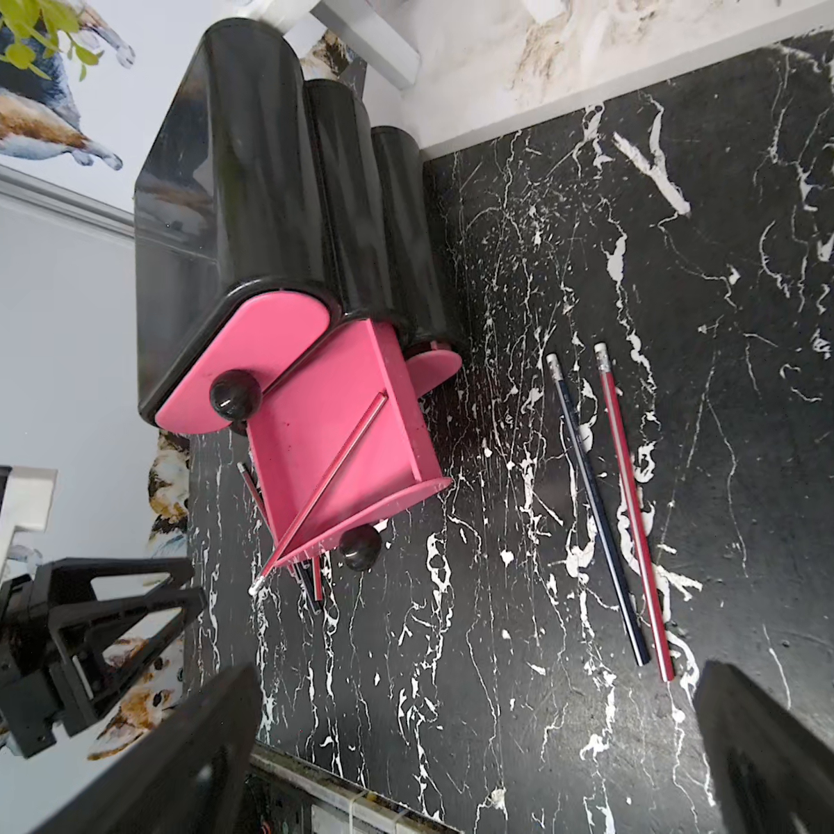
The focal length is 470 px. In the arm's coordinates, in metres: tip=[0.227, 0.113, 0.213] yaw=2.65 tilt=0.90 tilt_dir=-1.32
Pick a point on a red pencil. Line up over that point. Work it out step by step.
Red pencil: at (603, 357)
Going straight down, the gripper lands at: (730, 573)
Error right in the image ≈ -0.064 m
Error up in the image ≈ 0.119 m
Image right, in the arm's axes = (cos(yaw), sin(yaw)) = (cos(2.65), sin(2.65)) = (-0.882, 0.472)
Image up, in the arm's axes = (-sin(yaw), cos(yaw)) = (-0.472, -0.882)
Move = error right × image right + error up × image up = -0.064 × (-0.882, 0.472) + 0.119 × (-0.472, -0.882) = (0.000, -0.135) m
Target = tip + move = (0.227, 0.113) + (0.000, -0.135) = (0.227, -0.022) m
Distance to move = √(0.000² + (-0.135)²) = 0.135 m
Already lined up (within 0.02 m)? 0.135 ≥ 0.02, so no
